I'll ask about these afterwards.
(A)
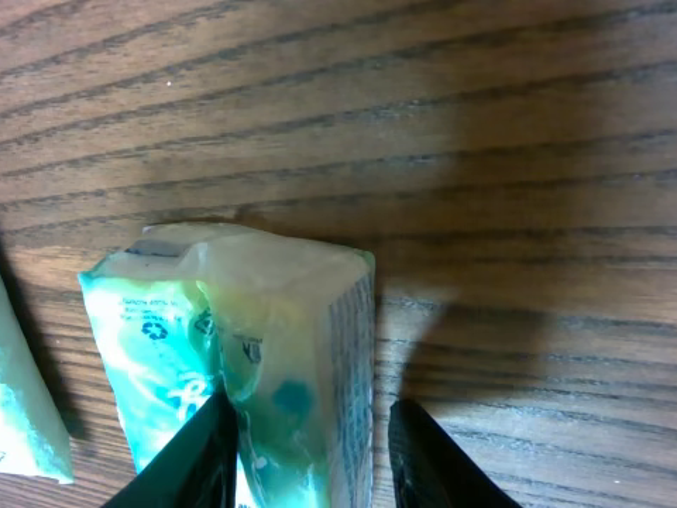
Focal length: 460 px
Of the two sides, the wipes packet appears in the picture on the left.
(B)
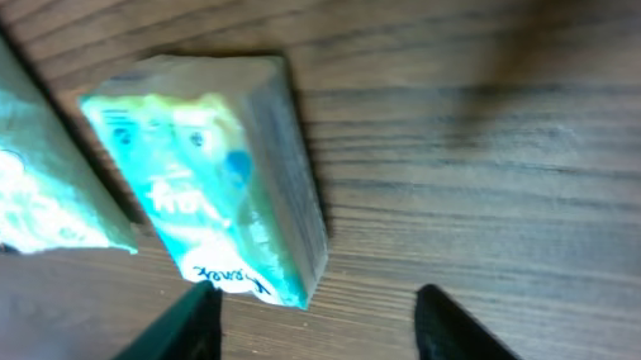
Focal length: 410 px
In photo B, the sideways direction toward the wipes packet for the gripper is left.
